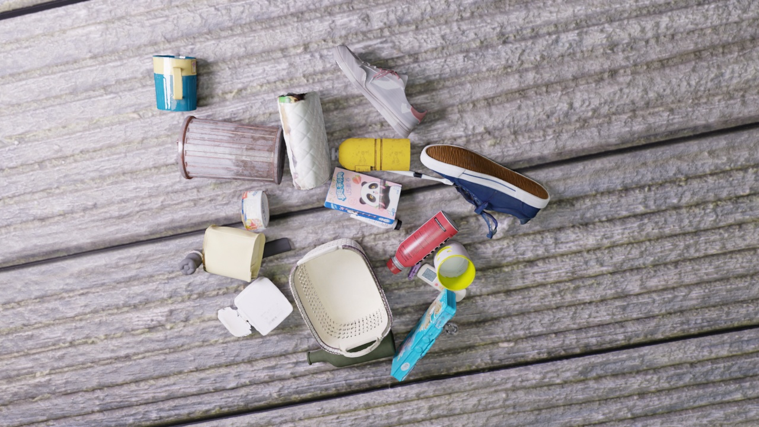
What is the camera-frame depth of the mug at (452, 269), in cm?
120.6
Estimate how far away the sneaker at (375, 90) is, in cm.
110.5
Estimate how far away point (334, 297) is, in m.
1.135
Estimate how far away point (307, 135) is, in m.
1.081
